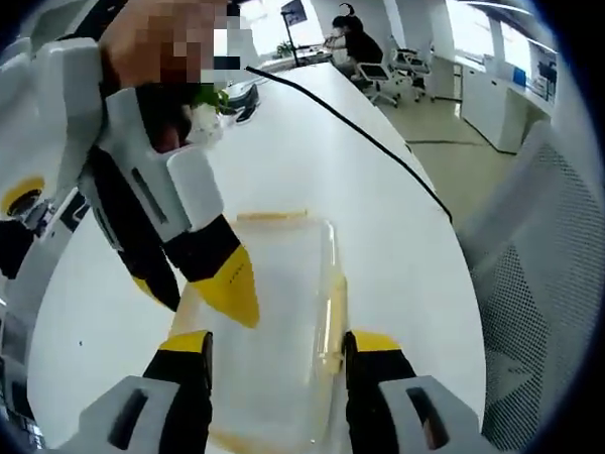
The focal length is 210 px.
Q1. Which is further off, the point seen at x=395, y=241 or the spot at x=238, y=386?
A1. point seen at x=395, y=241

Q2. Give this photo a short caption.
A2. Robot grippers working in an office

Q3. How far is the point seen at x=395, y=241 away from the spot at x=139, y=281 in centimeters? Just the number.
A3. 24.1

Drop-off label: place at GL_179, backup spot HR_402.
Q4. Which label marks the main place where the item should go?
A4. The item should go at GL_179.

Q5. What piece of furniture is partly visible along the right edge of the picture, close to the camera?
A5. A mesh-backed chair

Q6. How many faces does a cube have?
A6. A cube has six faces.

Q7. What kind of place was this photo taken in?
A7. It was taken in a bright office with long desks and chairs.

